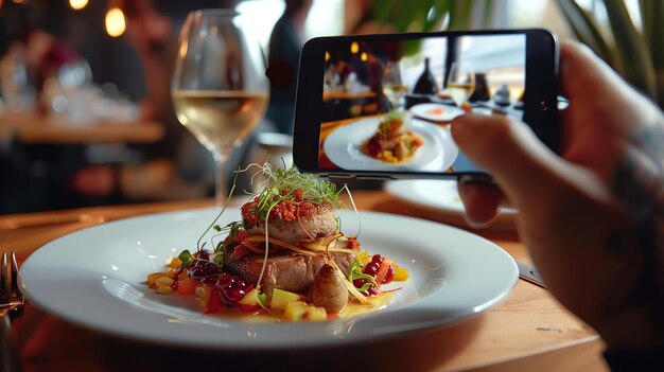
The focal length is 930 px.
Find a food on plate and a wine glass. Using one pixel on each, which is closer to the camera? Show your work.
Food on plate: at (283, 258), depth ≈ 56.7 cm
Wine glass: at (217, 84), depth ≈ 71.7 cm
Depths: 56.7 < 71.7
Closer to the camera: food on plate
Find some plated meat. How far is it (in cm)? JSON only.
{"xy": [285, 268], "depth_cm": 55.5}
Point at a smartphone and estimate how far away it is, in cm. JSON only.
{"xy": [418, 99], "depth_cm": 55.4}
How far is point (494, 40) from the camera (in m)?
0.53
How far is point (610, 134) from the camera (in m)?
0.42
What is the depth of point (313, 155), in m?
0.54
